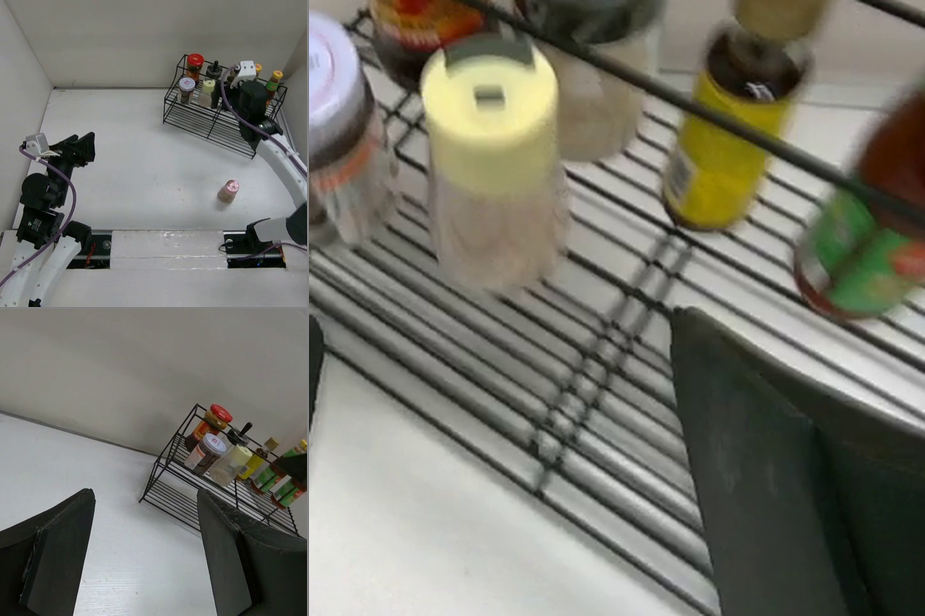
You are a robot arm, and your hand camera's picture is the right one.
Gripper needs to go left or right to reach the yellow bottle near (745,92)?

Right.

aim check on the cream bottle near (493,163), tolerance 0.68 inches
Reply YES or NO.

NO.

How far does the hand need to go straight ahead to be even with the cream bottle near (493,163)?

9.1 centimeters.

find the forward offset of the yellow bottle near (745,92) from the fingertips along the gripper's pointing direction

11.0 centimeters.

